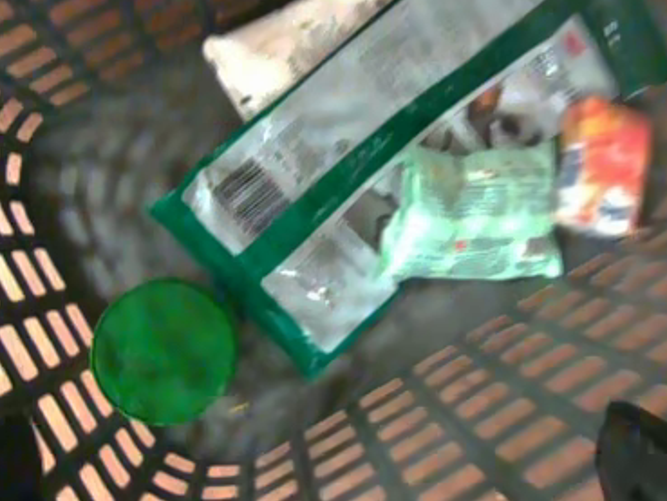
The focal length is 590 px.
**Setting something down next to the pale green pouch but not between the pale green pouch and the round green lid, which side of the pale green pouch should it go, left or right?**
right

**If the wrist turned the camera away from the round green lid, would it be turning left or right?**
right

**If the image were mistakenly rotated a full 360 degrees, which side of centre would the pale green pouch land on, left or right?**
right

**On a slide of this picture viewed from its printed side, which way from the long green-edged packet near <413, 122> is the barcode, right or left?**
left

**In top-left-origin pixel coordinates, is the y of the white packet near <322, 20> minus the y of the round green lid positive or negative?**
negative

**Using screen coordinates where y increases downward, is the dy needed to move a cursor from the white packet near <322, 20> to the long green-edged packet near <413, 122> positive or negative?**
positive

